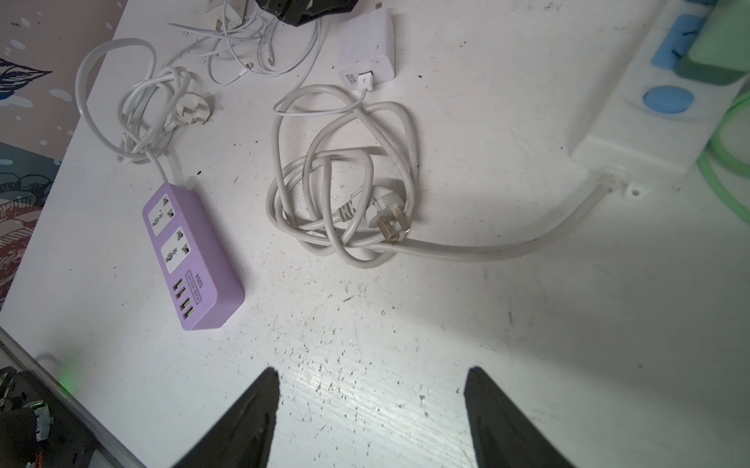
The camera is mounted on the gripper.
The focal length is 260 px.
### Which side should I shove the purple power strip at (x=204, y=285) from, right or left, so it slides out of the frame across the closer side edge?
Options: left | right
right

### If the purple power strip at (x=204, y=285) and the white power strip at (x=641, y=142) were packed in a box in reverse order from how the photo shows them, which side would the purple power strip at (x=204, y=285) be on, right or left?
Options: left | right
right

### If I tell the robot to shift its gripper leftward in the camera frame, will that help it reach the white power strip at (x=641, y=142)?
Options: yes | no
no

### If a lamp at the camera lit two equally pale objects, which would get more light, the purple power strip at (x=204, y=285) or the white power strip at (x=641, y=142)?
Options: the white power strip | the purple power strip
the white power strip

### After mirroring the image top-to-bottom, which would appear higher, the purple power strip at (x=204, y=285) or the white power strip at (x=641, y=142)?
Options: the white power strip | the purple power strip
the purple power strip

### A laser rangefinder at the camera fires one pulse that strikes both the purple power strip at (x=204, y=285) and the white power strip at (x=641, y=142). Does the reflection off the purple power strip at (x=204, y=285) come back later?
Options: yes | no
yes

